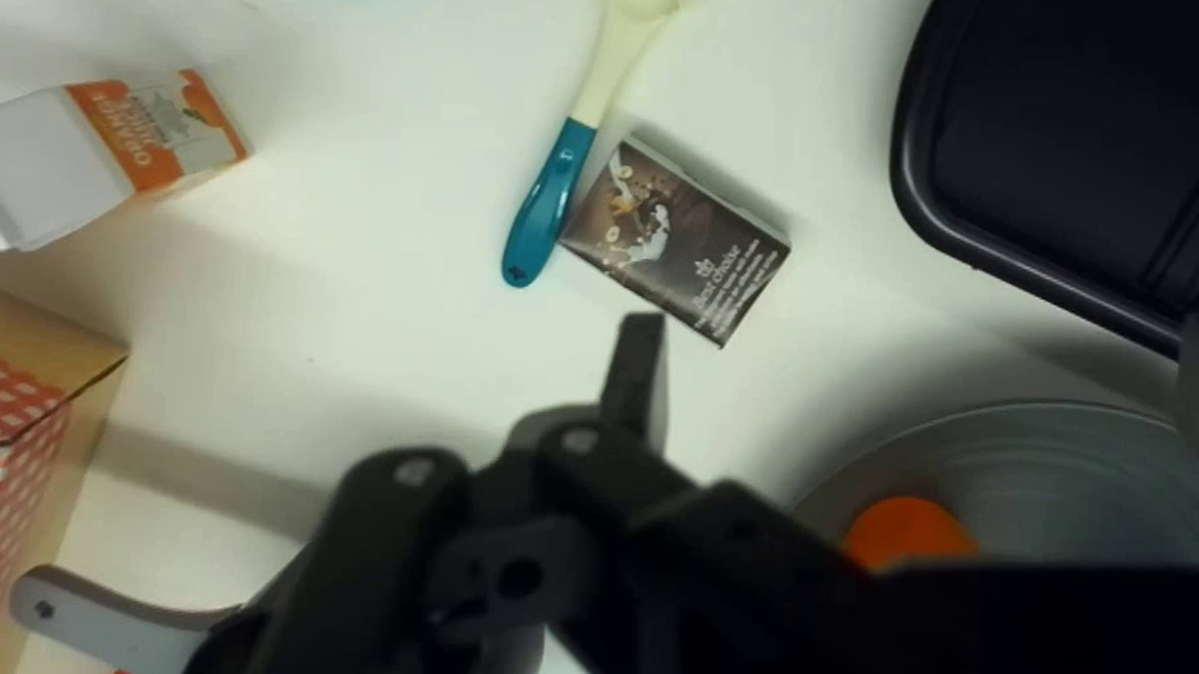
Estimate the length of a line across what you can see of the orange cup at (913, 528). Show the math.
Actual size ≈ 4.7 cm
Endpoints: (841, 539), (959, 522)
Apparent size = √((959 - 841)² + (539 - 522)²) = 119 px
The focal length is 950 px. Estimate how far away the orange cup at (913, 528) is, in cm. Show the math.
Depth = focal length × actual size / apparent size = 950 × 4.7 / 119 = 37.5 cm
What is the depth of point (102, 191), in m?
0.282
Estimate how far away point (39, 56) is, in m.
0.356
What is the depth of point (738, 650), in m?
0.084
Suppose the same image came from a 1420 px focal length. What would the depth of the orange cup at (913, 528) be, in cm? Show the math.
Depth = focal length × actual size / apparent size = 1420 × 4.7 / 119 = 56.1 cm
